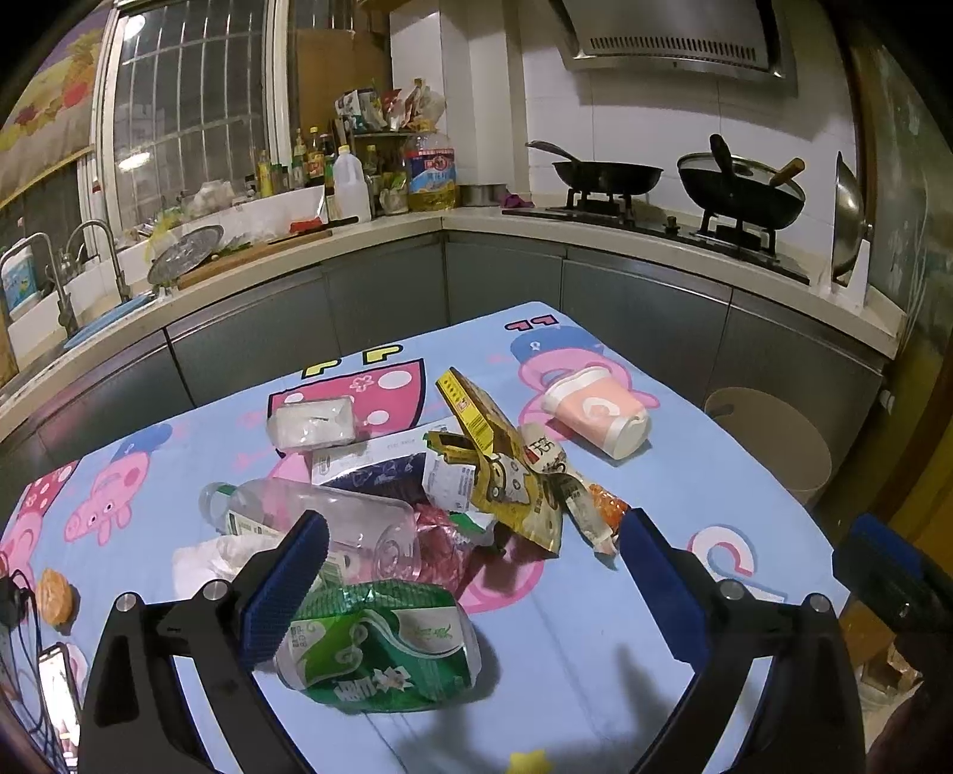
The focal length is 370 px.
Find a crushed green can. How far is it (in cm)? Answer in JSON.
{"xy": [388, 649], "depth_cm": 15.3}
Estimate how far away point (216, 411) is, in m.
0.41
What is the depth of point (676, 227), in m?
0.63
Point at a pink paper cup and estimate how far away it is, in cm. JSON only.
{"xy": [596, 414], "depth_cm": 31.0}
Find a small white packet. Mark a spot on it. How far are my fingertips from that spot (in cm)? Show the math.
Where the fingertips would meet: at (470, 504), depth ≈ 13.1 cm
Small white packet: at (313, 422), depth ≈ 25.0 cm
Forward = object depth − fingertip depth = 25.0 − 13.1 = 11.9 cm
Right of the fingertips ≈ -11.5 cm
Down from the fingertips ≈ -2.5 cm
Straight-line distance = √(forward² + right² + down²) = √(11.9² + (-11.5)² + (-2.5)²) = 16.7 cm
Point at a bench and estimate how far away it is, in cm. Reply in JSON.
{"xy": [703, 489], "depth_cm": 28.1}
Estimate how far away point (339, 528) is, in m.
0.18
